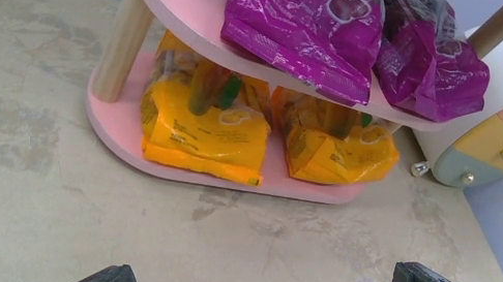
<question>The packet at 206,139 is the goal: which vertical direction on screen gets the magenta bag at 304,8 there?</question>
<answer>Down</answer>
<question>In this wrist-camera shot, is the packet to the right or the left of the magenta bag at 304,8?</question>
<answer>Left</answer>
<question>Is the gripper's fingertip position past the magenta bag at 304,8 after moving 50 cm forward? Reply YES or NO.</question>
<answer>YES</answer>
